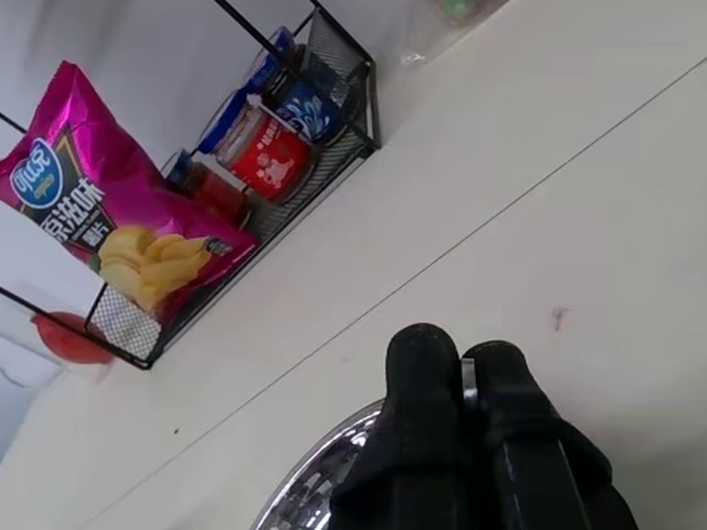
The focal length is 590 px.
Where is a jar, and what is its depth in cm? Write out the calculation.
Pixel: (263, 150)
Edges: (233, 128), (299, 180)
Span in pixels = √((299 − 233)² + (180 − 128)²) = 84 px
Real span ≈ 6.2 cm
Distance from the camera = focal length × real span / span in pixels = 590 × 6.2 / 84 = 43.5 cm
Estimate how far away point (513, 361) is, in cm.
9.2
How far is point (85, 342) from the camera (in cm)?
61.9
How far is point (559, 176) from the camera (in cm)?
23.1
